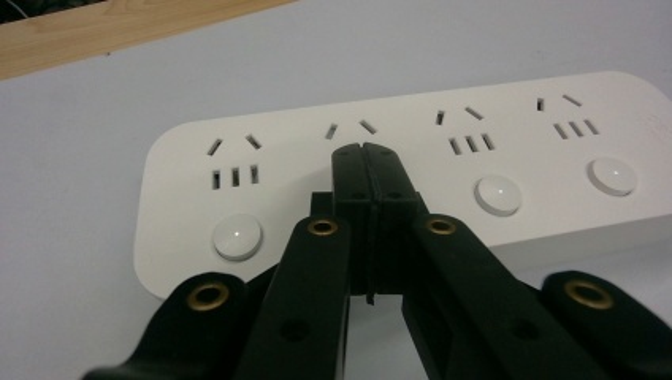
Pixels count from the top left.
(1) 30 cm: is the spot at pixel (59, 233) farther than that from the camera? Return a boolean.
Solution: false
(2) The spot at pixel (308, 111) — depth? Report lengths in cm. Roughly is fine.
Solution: 13 cm
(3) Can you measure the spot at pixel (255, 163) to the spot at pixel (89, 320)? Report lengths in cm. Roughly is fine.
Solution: 8 cm
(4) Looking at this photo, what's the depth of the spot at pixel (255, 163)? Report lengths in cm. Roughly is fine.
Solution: 12 cm
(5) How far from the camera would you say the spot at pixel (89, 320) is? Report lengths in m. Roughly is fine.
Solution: 0.12 m
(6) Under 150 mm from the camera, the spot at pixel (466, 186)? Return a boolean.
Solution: true
